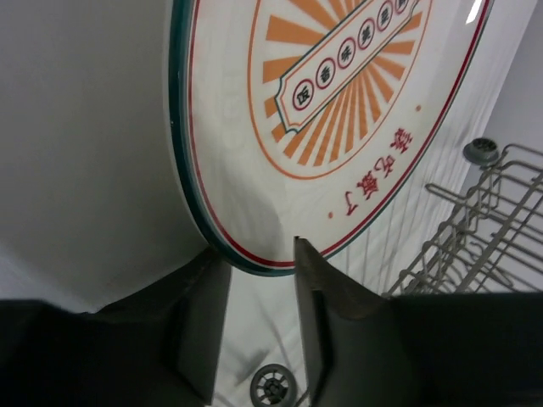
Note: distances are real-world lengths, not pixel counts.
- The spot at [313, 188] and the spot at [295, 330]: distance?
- ~15 cm
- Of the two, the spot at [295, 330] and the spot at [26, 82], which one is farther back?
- Looks like the spot at [295, 330].
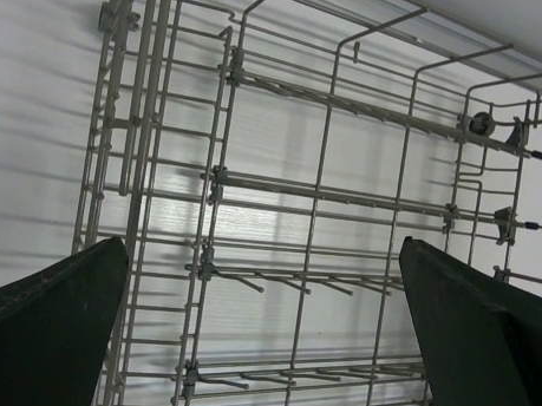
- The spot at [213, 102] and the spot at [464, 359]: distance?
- ~36 cm
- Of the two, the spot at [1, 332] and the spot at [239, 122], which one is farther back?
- Looks like the spot at [239, 122].
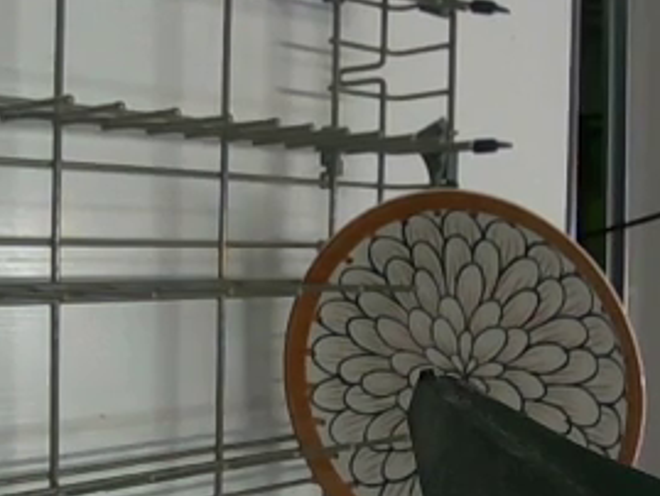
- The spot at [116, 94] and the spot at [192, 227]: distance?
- ~9 cm
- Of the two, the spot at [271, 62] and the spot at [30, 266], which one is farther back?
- Looks like the spot at [271, 62].
